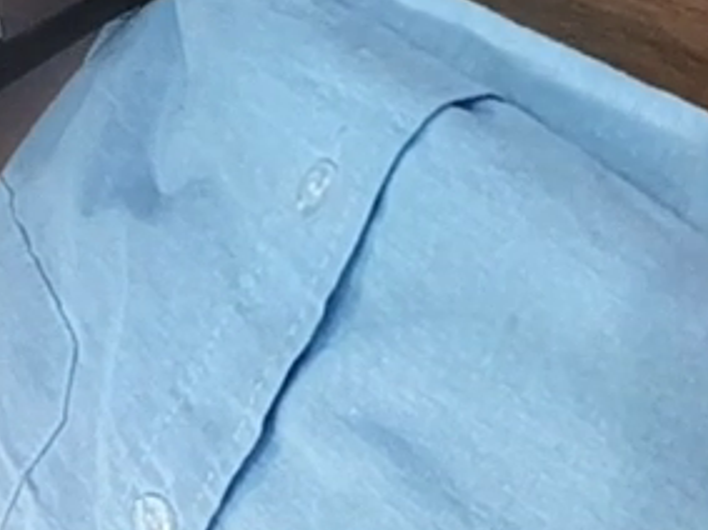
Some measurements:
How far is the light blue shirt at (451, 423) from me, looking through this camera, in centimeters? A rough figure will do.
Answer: Approx. 15 centimeters.
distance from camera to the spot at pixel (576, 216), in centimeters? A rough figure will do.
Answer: Approx. 15 centimeters.
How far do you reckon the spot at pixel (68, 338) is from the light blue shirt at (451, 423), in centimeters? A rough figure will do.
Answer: Approx. 11 centimeters.
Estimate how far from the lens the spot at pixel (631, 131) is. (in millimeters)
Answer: Approx. 160 millimeters.
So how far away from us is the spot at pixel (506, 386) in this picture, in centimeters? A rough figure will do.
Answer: Approx. 15 centimeters.
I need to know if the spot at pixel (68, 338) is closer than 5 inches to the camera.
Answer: Nope.
